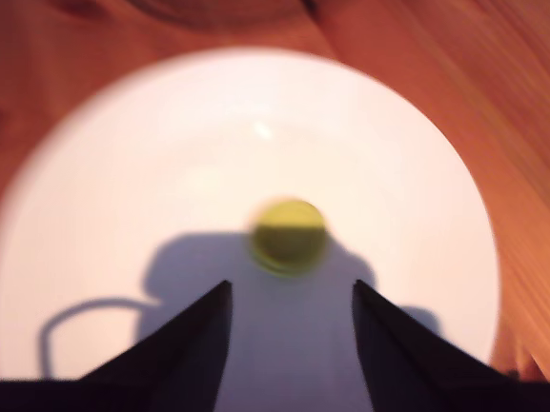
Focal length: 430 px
closer one (the spot at pixel (429, 127), the spot at pixel (466, 307)): the spot at pixel (466, 307)
the spot at pixel (158, 186) camera depth: 20.4 cm
depth at the spot at pixel (333, 345): 17.5 cm
